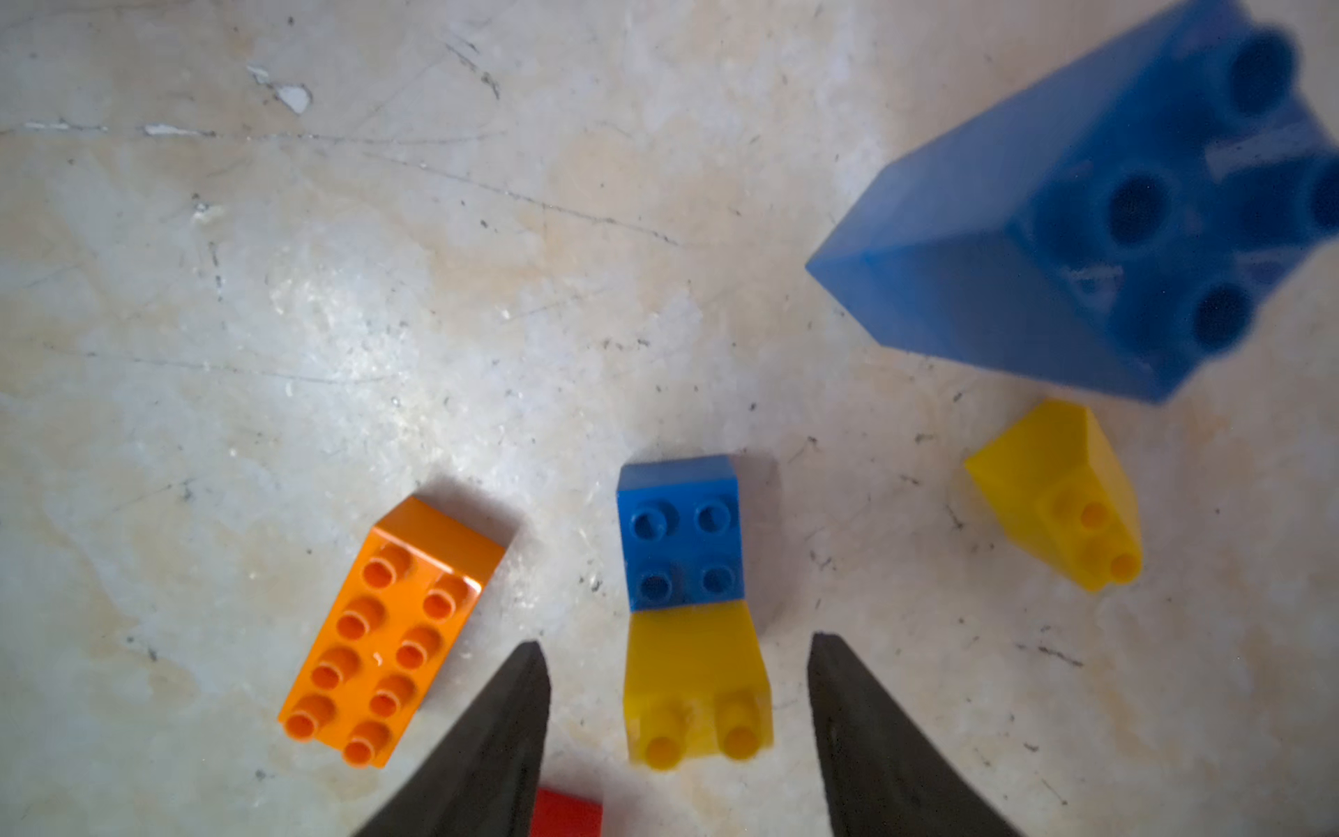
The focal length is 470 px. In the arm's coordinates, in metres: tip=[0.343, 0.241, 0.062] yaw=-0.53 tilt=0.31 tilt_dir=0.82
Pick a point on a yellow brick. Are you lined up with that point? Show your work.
Yellow brick: pixel (690, 681)
Going straight down, the gripper lands at: (670, 608)
Gap right in the picture ≈ 0.003 m
Gap up in the picture ≈ -0.005 m
Picture right, in the arm's axes = (cos(yaw), sin(yaw)) = (cos(-0.53), sin(-0.53)) = (0.863, -0.506)
Picture up, in the arm's axes = (-sin(yaw), cos(yaw)) = (0.506, 0.863)
Move = gap right × picture right + gap up × picture up = 0.003 × (0.863, -0.506) + (-0.005) × (0.506, 0.863) = (0.000, -0.006) m
Target = tip + move = (0.343, 0.241) + (0.000, -0.006) = (0.343, 0.235) m
Length of the move = √(0.000² + (-0.006)²) = 0.006 m
Lined up (within 0.02 m)? 0.006 < 0.02, so yes
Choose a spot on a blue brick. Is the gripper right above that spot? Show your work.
Blue brick: pixel (680, 540)
Going straight down, the gripper lands at: (670, 608)
Gap right in the picture ≈ 0.003 m
Gap up in the picture ≈ 0.015 m
Picture right, in the arm's axes = (cos(yaw), sin(yaw)) = (cos(-0.53), sin(-0.53)) = (0.863, -0.506)
Picture up, in the arm's axes = (-sin(yaw), cos(yaw)) = (0.506, 0.863)
Move = gap right × picture right + gap up × picture up = 0.003 × (0.863, -0.506) + 0.015 × (0.506, 0.863) = (0.010, 0.011) m
Target = tip + move = (0.343, 0.241) + (0.010, 0.011) = (0.353, 0.252) m
Length of the move = √(0.010² + 0.011²) = 0.015 m
Lined up (within 0.02 m)? 0.015 < 0.02, so yes
